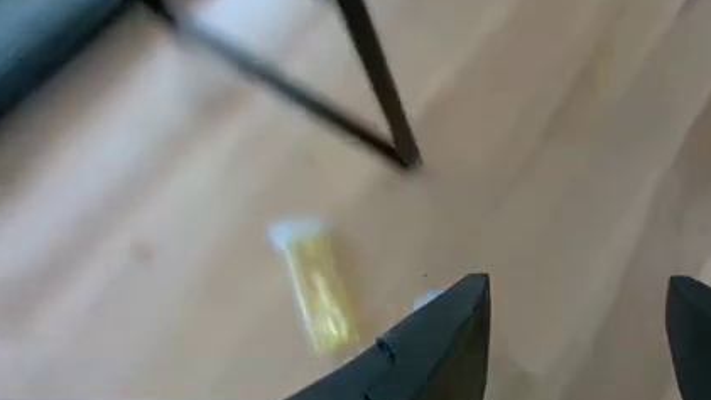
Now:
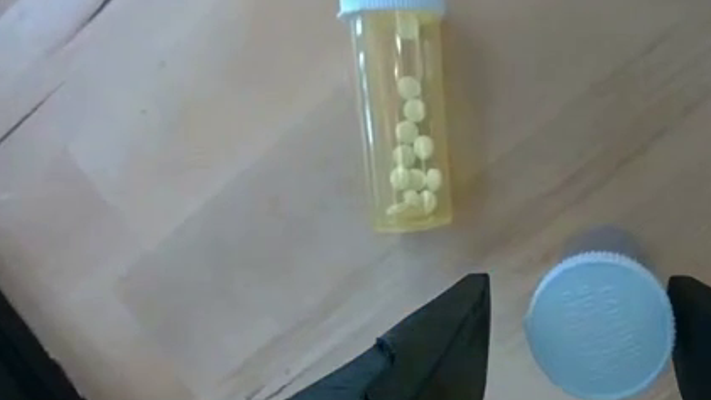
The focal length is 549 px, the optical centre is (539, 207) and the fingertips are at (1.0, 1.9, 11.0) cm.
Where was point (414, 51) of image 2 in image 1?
[319, 261]
